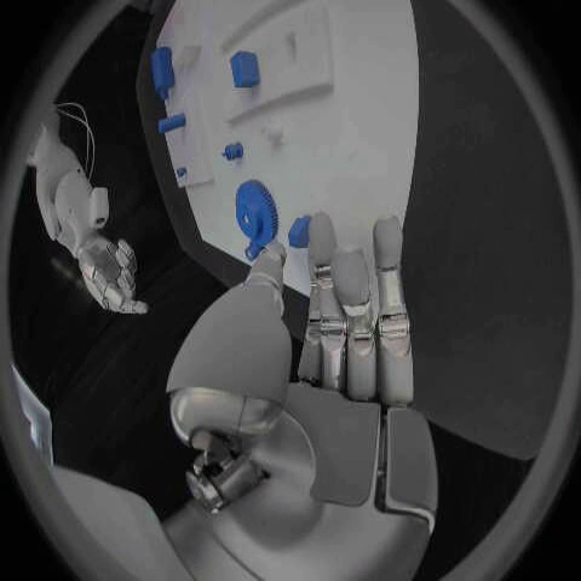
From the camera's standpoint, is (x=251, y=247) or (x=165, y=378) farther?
(x=165, y=378)

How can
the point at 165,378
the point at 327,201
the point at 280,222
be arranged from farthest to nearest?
the point at 165,378
the point at 280,222
the point at 327,201

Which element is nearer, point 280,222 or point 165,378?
point 280,222

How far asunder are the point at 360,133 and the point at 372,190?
0.113 ft

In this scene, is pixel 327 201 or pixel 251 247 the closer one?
pixel 327 201

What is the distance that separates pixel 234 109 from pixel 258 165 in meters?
0.06

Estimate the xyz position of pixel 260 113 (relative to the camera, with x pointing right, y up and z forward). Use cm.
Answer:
(-3.0, 13.0, 11.7)

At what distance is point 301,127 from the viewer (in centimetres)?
10.9

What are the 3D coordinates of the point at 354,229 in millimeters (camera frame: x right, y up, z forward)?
(52, 42, 134)

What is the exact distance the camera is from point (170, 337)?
67.0cm

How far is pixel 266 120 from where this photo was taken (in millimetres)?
119

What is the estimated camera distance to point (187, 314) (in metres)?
0.75

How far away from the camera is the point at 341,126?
0.09 meters

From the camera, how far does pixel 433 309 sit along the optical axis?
0.394 feet

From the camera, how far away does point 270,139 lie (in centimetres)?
11.9

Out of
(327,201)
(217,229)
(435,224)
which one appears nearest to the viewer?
(435,224)

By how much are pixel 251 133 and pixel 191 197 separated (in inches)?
8.78

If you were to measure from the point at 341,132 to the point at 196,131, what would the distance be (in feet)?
0.70

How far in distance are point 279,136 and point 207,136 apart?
0.425ft

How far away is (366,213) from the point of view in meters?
0.12

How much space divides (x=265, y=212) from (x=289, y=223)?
0.03 m

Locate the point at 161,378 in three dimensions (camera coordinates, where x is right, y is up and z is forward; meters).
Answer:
(-0.571, -0.307, 0.539)

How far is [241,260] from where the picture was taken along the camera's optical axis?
28.8 cm
